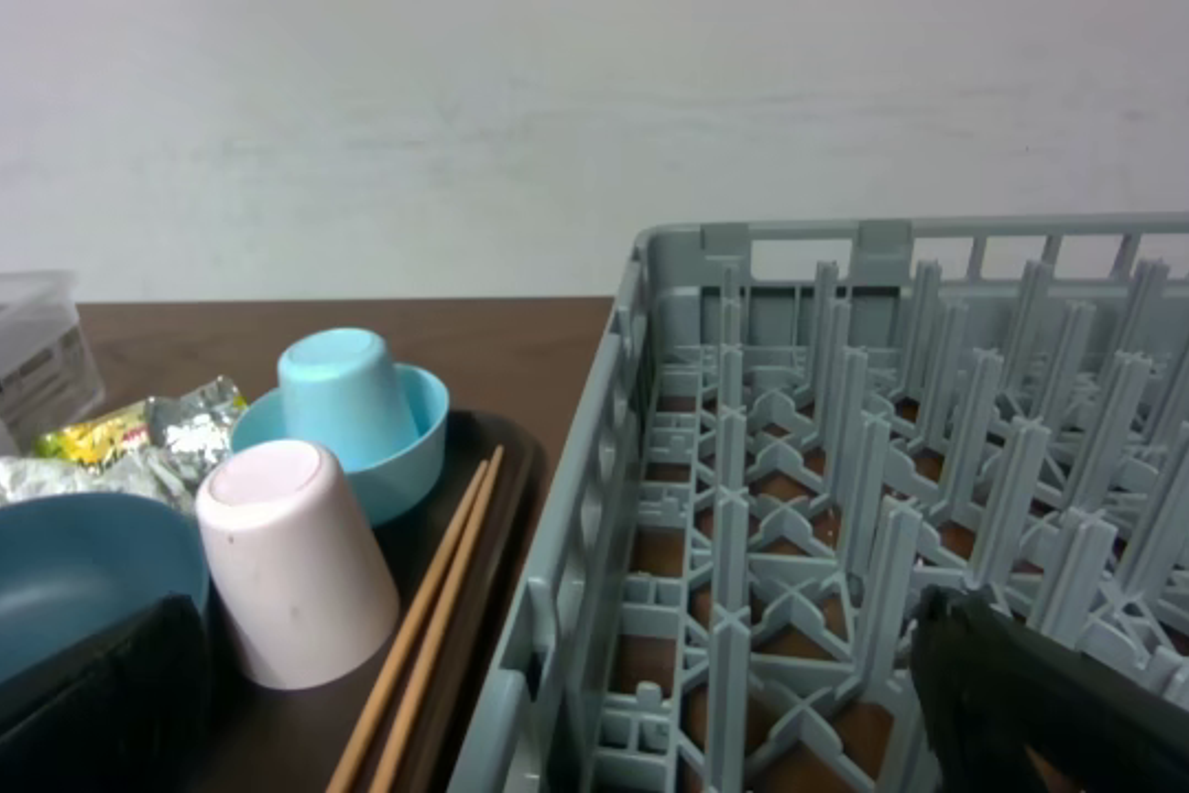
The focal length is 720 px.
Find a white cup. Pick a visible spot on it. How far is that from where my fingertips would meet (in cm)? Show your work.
Where the fingertips would meet: pixel (542, 656), depth: about 9.5 cm
White cup: pixel (298, 569), depth: about 26.7 cm
Forward = object depth - fingertip depth = 26.7 - 9.5 = 17.2 cm
Right of the fingertips: about -9.2 cm
Down from the fingertips: about 3.1 cm
Straight-line distance = sqrt(forward^2 + right^2 + down^2) = sqrt(17.2^2 + (-9.2)^2 + 3.1^2) = 19.8 cm
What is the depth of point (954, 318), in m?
0.38
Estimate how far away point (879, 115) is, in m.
0.51
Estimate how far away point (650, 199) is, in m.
0.57
